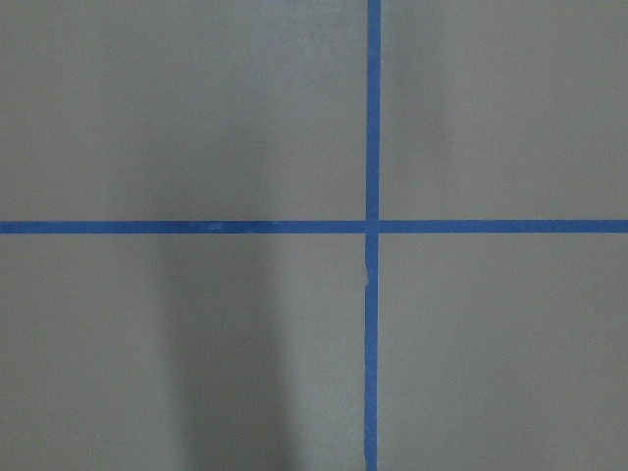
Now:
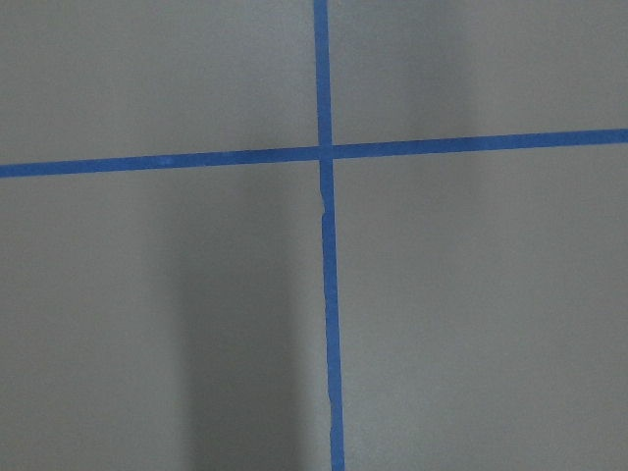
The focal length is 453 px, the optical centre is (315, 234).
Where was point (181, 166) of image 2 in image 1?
[231, 232]
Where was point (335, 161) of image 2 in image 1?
[380, 235]
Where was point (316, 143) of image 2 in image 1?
[362, 218]
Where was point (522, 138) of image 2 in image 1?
[555, 223]
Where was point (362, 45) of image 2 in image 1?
[411, 126]
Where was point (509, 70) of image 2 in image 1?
[547, 158]
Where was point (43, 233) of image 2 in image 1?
[90, 290]
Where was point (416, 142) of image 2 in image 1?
[458, 221]
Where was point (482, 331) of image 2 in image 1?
[509, 398]
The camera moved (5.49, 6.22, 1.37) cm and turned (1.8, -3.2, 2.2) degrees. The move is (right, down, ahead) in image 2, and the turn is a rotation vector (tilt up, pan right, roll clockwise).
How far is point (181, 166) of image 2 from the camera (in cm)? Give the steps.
In image 1: (231, 232)
Lens distortion: small
Corrected for the turn = (231, 232) rotated by (-1.8, 3.2, -2.2) degrees = (257, 249)
Shift in y = 249 - 166 = 83 px
Pixels from centre = 249 - 234 = 15 px
Depth = (focal length * move down - pixels from centre * move ahead) / shift = (453 * 6.22 - 15 * 1.37) / 83 = (2817.66 - 20.55) / 83 = 2797.11 / 83 = 33.7 cm
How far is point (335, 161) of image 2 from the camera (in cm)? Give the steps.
In image 1: (380, 235)
Lens distortion: small
Corrected for the turn = (380, 235) rotated by (-1.8, 3.2, -2.2) degrees = (406, 246)
Shift in y = 246 - 161 = 85 px
Pixels from centre = 246 - 234 = 12 px
Depth = (focal length * move down - pixels from centre * move ahead) / shift = (453 * 6.22 - 12 * 1.37) / 85 = (2817.66 - 16.44) / 85 = 2801.22 / 85 = 33.0 cm
